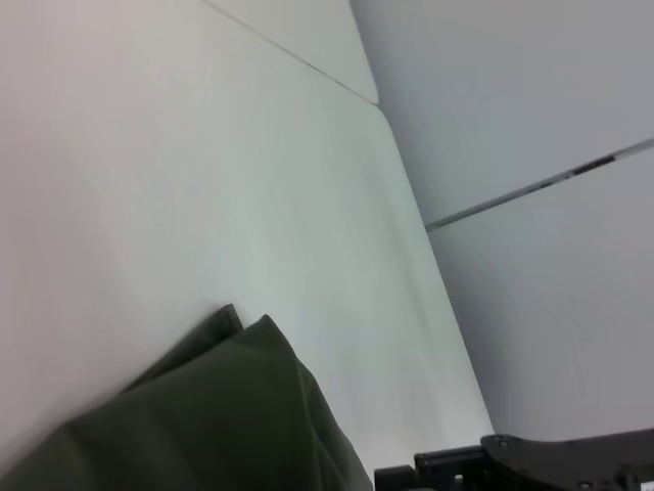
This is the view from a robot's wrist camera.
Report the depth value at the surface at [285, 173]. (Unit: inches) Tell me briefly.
The surface at [285, 173] is at a depth of 17.0 inches.
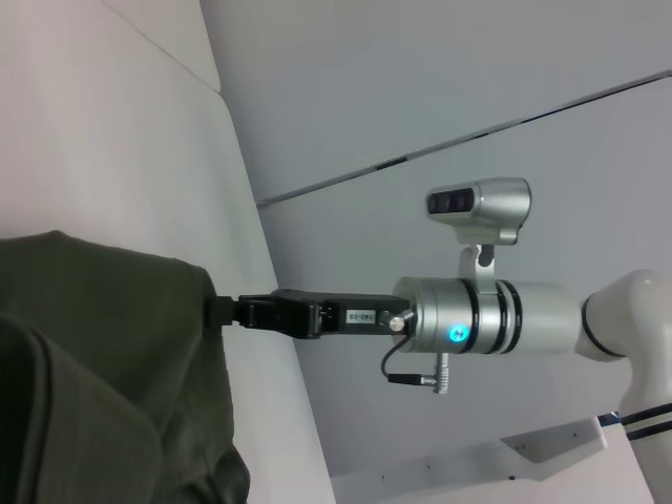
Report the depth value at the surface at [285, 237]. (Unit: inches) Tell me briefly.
The surface at [285, 237] is at a depth of 33.0 inches.
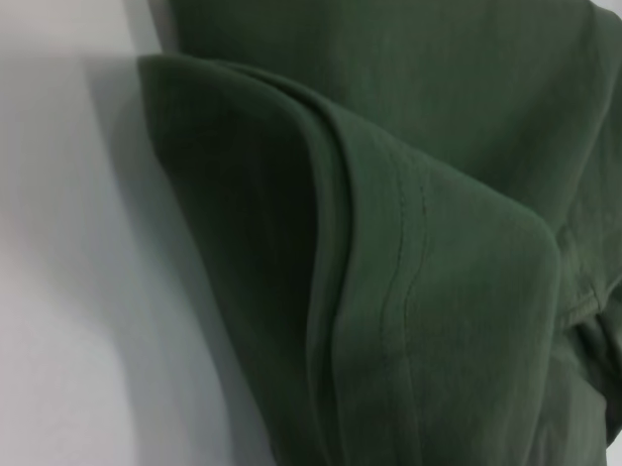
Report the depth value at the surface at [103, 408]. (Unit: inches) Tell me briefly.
The surface at [103, 408] is at a depth of 5.5 inches.
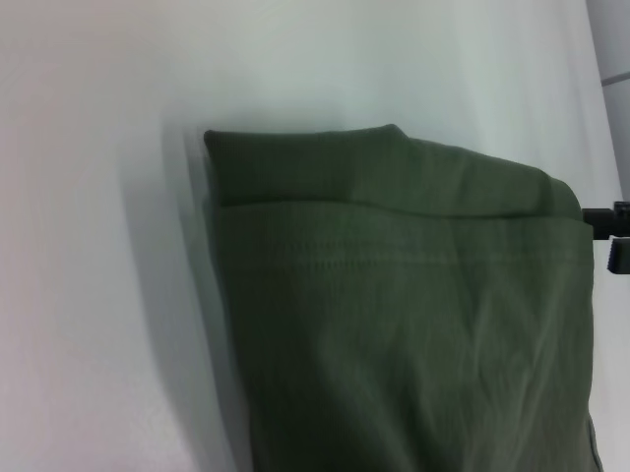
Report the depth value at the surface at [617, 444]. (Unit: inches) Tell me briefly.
The surface at [617, 444] is at a depth of 20.5 inches.
